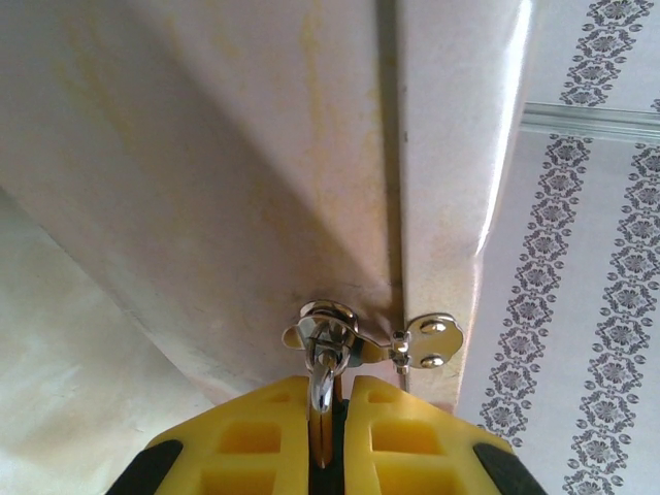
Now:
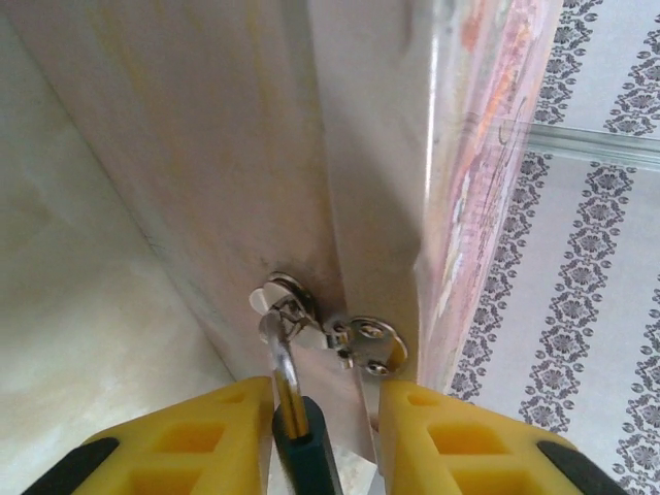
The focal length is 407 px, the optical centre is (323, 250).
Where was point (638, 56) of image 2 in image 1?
[583, 28]
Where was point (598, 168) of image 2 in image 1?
[557, 140]
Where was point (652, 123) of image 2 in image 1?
[603, 93]
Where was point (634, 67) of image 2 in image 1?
[581, 39]
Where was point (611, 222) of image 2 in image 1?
[570, 191]
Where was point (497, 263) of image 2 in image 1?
hidden
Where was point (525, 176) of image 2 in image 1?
hidden
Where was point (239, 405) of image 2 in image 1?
on the gripper
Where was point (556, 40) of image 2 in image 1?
hidden
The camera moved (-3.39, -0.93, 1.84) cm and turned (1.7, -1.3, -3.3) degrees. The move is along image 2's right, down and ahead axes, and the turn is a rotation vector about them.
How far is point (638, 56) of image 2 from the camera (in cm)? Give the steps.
In image 1: (583, 28)
Lens distortion: small
Corrected for the turn = (583, 28) rotated by (-1.7, 1.3, 3.3) degrees = (604, 56)
Shift in x = 604 − 638 = -34 px
Pixels from centre = 604 − 323 = 281 px
Depth = (focal length × move right − pixels from centre × move ahead) / shift = (407 × (-3.39) − 281 × 1.84) / (-34) = (-1379.73 − 517.04) / (-34) = -1896.77 / (-34) = 55.8 cm
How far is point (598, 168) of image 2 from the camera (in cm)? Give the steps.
In image 1: (557, 140)
Lens distortion: small
Corrected for the turn = (557, 140) rotated by (-1.7, 1.3, 3.3) degrees = (573, 165)
Shift in x = 573 − 598 = -25 px
Pixels from centre = 573 − 323 = 250 px
Depth = (focal length × move right − pixels from centre × move ahead) / shift = (407 × (-3.39) − 250 × 1.84) / (-25) = (-1379.73 − 460) / (-25) = -1839.73 / (-25) = 73.6 cm
